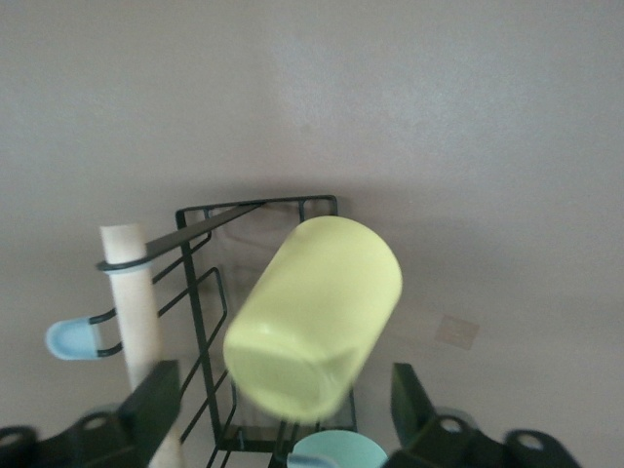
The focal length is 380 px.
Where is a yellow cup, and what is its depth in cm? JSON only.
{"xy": [306, 329], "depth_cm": 15.6}
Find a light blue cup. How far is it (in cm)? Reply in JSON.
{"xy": [328, 448], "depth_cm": 30.8}
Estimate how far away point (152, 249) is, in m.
0.148
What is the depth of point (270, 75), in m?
0.284
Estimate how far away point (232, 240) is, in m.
0.314
